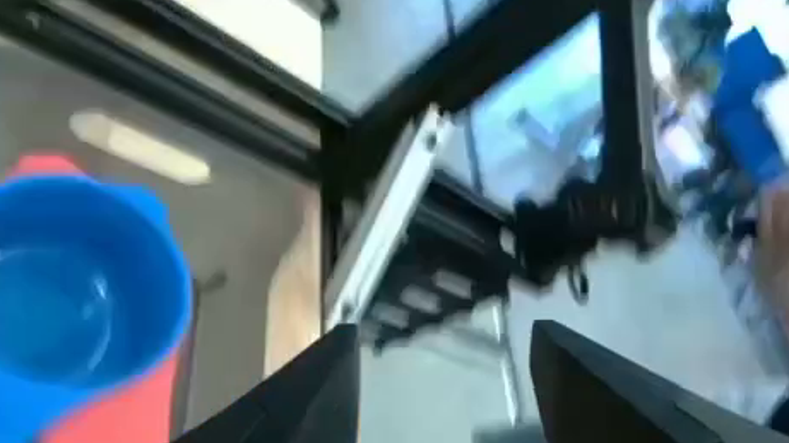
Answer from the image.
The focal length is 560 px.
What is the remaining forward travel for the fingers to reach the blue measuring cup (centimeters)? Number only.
10.0
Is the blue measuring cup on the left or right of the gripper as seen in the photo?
left
